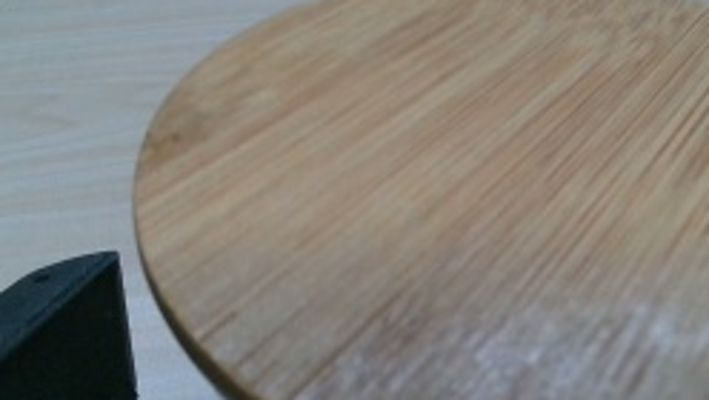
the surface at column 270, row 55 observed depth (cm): 6.4
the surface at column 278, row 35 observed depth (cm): 6.5
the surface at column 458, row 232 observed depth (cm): 4.4
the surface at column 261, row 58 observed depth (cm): 6.4
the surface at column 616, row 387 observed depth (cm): 3.2
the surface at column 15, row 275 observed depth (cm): 16.8
